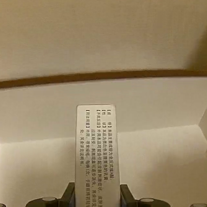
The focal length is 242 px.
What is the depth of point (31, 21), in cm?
36.4
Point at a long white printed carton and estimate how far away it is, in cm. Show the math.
Position in the image: (97, 158)
Edges: (75, 179), (119, 179)
Size in pixels = 119 − 75 = 44 px
Actual size ≈ 2.5 cm
Depth = focal length × actual size ÷ size in pixels = 242 × 2.5 ÷ 44 = 13.8 cm
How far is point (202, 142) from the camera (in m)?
0.36
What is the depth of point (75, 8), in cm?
36.0
